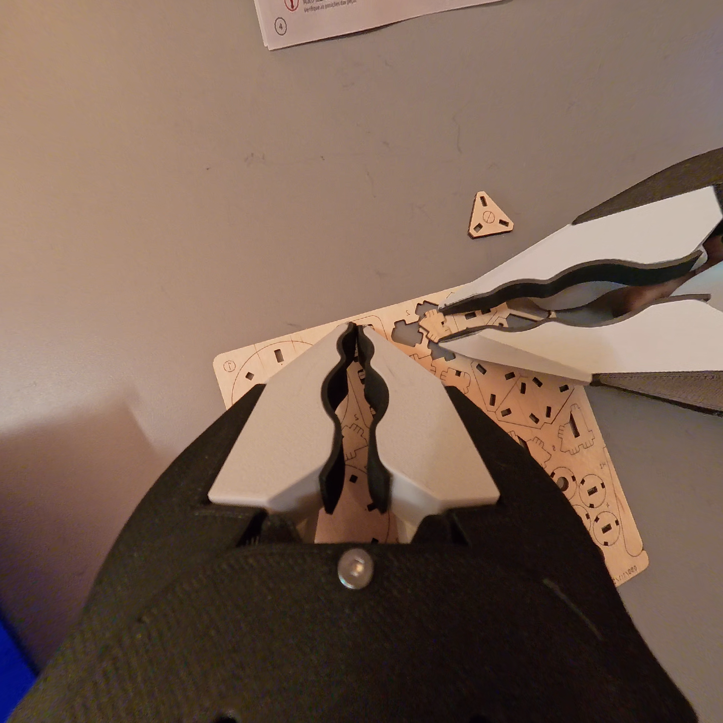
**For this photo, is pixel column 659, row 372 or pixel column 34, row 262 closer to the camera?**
Pixel column 659, row 372

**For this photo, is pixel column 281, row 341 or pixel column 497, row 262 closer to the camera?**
Pixel column 281, row 341

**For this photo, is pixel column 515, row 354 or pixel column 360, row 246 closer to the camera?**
Pixel column 515, row 354

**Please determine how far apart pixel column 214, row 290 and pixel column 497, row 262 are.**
155 millimeters

